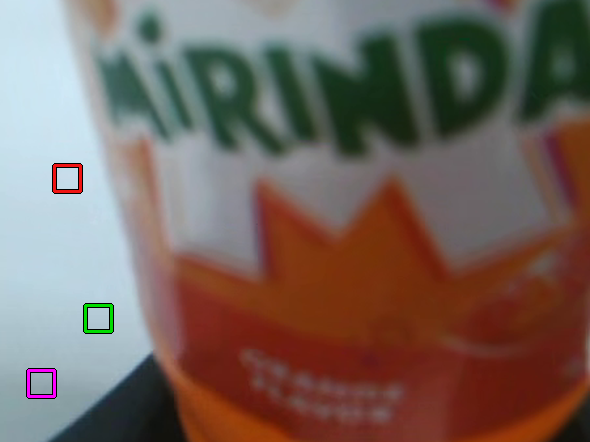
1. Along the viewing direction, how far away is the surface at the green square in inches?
It's about 7 in away.
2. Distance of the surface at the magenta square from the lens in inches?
Roughly 7 in from the viewpoint.
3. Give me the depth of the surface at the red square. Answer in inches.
Roughly 9 in.
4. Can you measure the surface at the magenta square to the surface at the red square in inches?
They're about 3 in apart.
